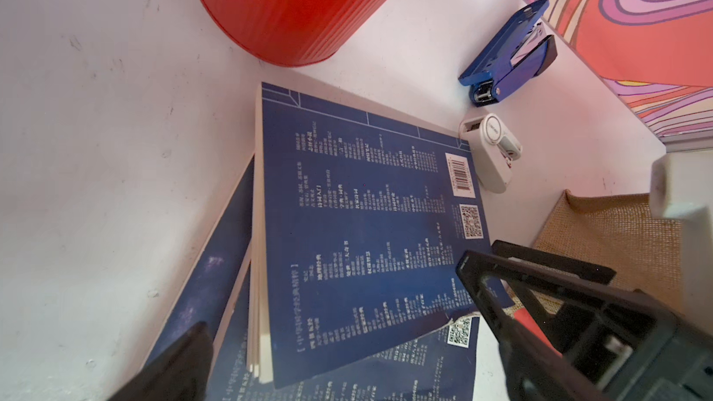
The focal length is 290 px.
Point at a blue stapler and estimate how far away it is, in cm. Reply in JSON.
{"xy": [521, 51], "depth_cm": 30.1}
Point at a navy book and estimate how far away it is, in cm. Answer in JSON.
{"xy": [370, 216], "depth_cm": 17.0}
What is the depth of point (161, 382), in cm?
7.3
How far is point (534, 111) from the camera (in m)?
0.35
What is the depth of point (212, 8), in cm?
16.3
